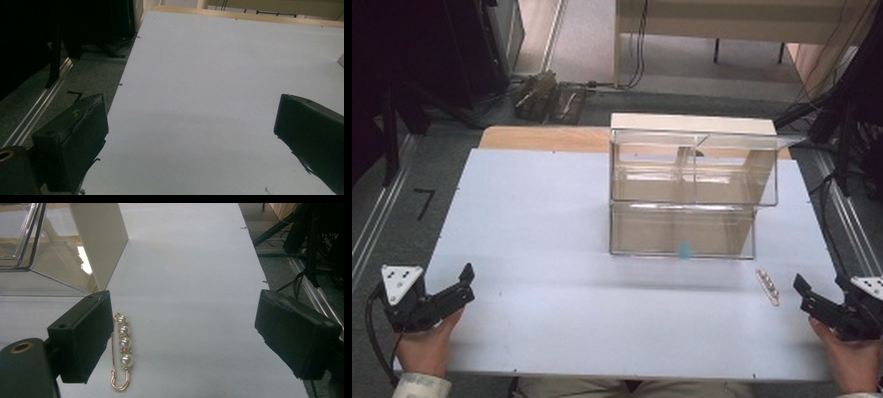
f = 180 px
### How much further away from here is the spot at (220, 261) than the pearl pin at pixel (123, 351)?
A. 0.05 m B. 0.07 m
B

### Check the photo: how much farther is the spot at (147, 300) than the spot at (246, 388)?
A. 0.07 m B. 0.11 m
A

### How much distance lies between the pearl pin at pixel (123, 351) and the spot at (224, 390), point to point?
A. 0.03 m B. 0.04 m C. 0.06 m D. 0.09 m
D

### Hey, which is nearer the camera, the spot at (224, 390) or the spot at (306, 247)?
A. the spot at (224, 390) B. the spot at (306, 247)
A

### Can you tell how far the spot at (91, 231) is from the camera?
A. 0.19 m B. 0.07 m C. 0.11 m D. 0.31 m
A

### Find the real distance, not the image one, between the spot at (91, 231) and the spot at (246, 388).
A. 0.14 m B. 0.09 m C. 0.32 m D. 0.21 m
D

